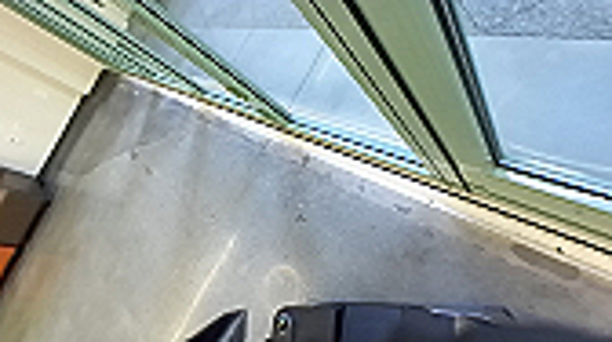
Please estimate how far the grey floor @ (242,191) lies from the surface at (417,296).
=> 102.2 cm
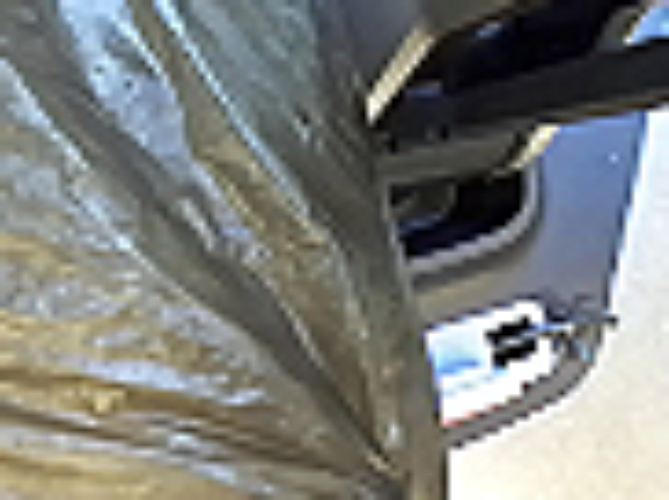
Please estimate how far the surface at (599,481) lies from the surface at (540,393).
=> 73.4 cm
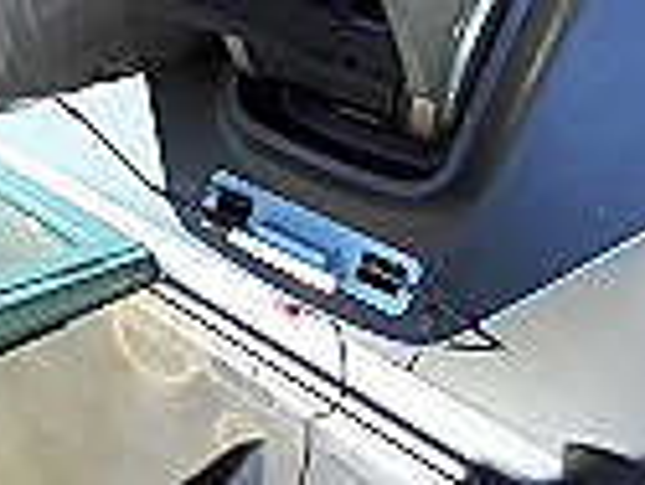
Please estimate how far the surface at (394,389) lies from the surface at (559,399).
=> 24.9 cm
